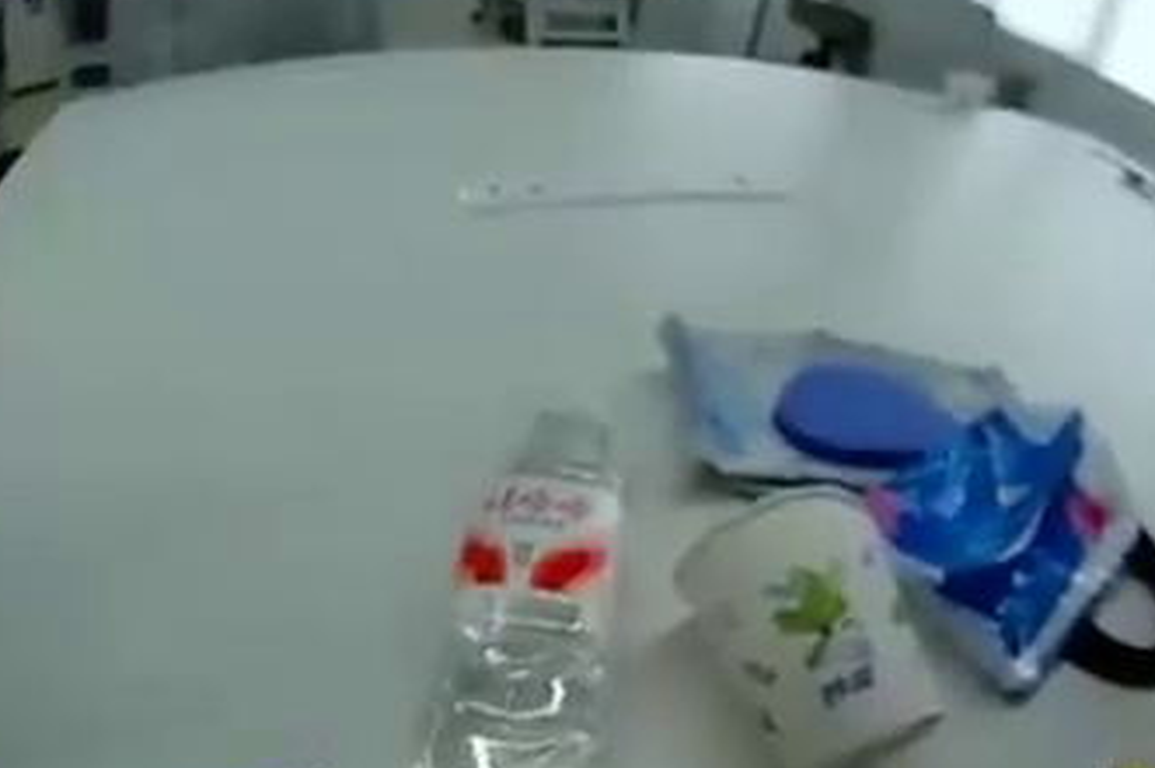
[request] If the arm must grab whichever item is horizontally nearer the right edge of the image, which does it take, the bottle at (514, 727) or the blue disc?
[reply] the blue disc
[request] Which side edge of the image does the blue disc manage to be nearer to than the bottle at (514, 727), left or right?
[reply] right
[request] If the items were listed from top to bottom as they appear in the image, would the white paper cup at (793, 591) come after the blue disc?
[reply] yes
